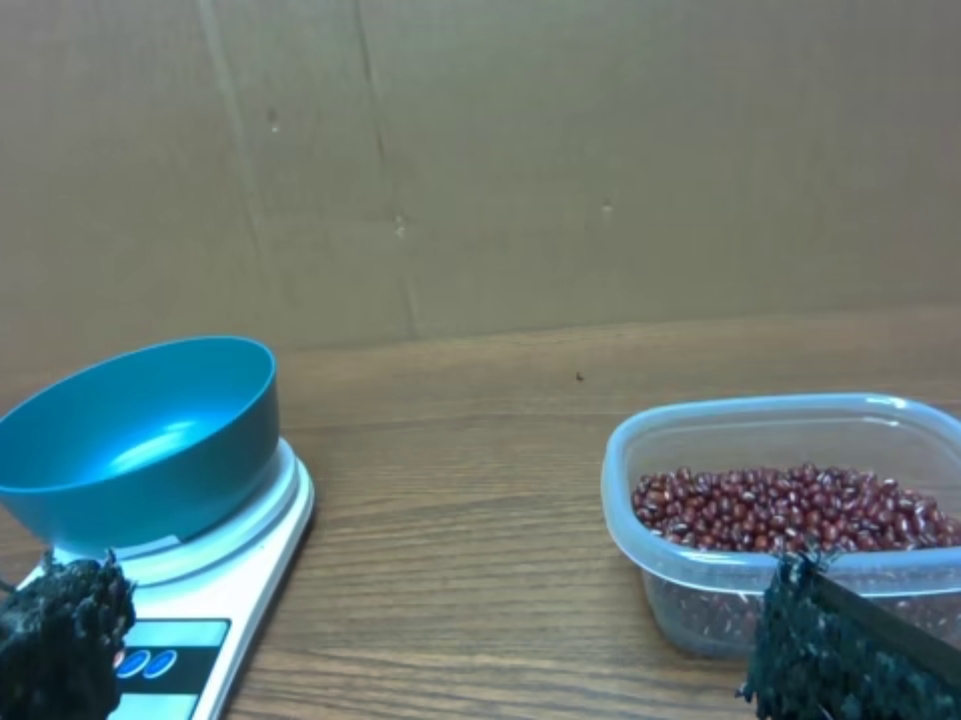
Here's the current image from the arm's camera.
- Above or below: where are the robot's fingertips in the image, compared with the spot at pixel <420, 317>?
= Below.
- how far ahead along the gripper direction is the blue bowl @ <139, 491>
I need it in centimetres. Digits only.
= 18.4
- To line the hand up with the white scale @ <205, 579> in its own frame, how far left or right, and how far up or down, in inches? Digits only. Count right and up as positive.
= [-5.2, -7.1]
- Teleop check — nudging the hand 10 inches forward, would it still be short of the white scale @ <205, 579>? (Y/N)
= N.
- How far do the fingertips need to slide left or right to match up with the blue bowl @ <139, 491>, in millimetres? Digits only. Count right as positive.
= -152
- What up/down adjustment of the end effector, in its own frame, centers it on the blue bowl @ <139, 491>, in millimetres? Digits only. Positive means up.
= -117
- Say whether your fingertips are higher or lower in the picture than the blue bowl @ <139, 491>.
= Lower.
